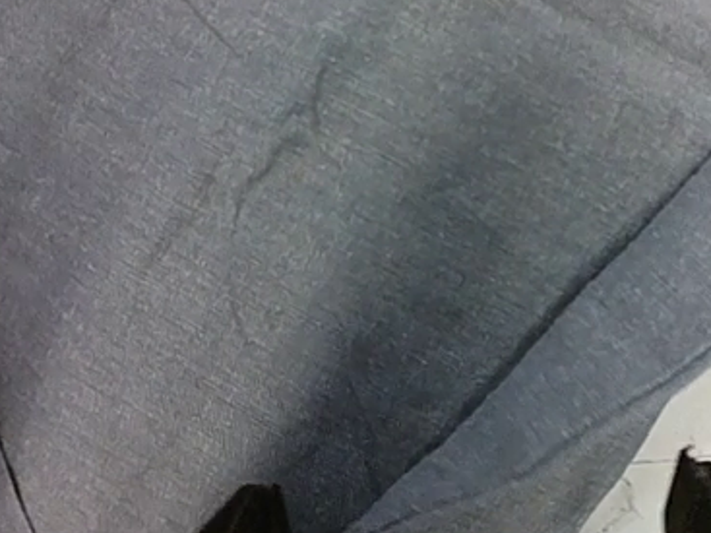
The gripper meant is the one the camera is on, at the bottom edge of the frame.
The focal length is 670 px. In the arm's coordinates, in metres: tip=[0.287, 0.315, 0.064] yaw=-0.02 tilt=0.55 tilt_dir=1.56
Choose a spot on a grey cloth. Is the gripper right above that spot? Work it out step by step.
Grey cloth: at (407, 84)
Spot straight below the gripper: (461, 433)
Offset right in the picture ≈ -0.012 m
Offset up in the picture ≈ 0.078 m
Picture right, in the arm's axes = (cos(yaw), sin(yaw)) = (cos(-0.02), sin(-0.02)) = (1.000, -0.020)
Picture up, in the arm's axes = (-sin(yaw), cos(yaw)) = (0.020, 1.000)
Move = offset right × picture right + offset up × picture up = -0.012 × (1.000, -0.020) + 0.078 × (0.020, 1.000) = (-0.010, 0.078) m
Goal = tip + move = (0.287, 0.315) + (-0.010, 0.078) = (0.277, 0.393) m
Length of the move = √((-0.010)² + 0.078²) = 0.079 m
Lined up (within 0.02 m)? 0.079 ≥ 0.02, so no
